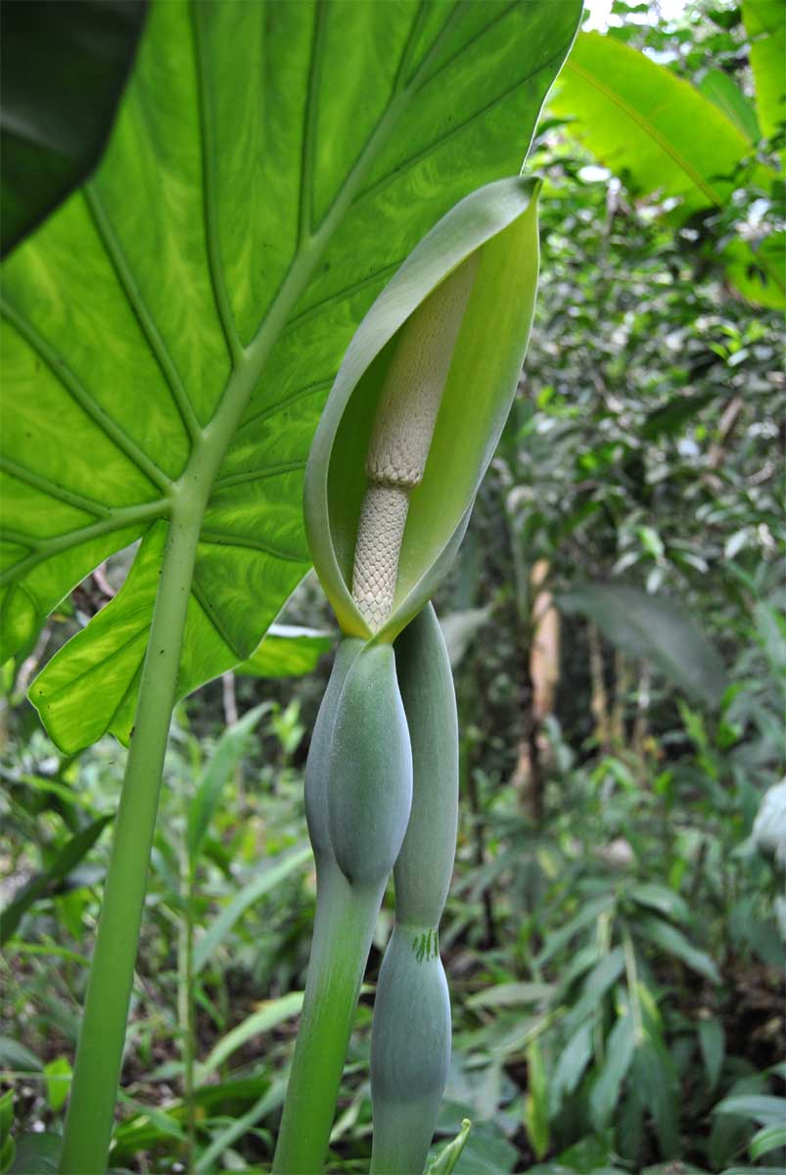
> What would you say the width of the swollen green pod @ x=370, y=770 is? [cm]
2.4 centimeters
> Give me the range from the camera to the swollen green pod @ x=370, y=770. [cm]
43.3 centimeters
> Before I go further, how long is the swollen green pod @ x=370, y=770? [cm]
7.0 centimeters
